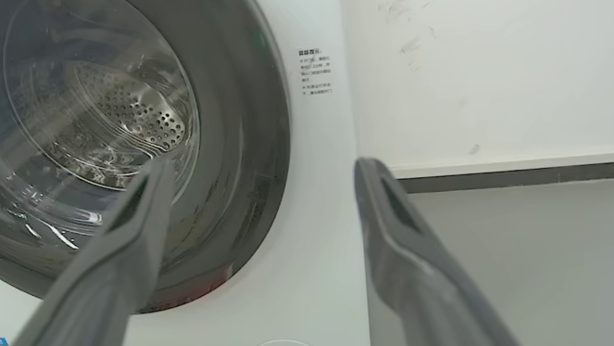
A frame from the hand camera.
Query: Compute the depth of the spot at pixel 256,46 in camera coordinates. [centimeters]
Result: 38.9 cm
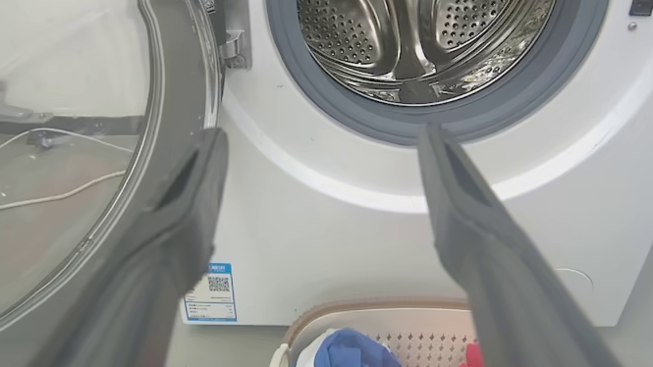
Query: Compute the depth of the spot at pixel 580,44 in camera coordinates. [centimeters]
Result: 47.6 cm
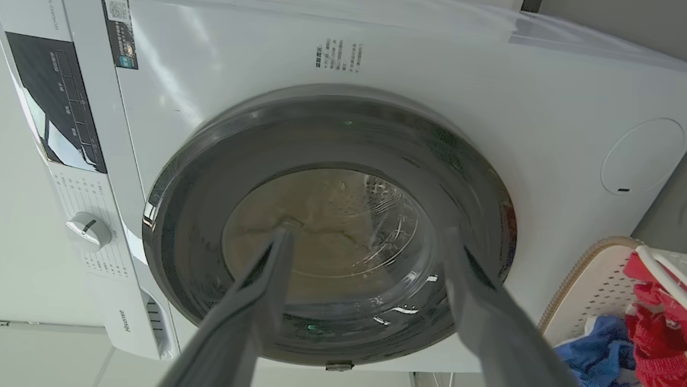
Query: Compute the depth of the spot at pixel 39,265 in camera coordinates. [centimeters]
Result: 125.8 cm
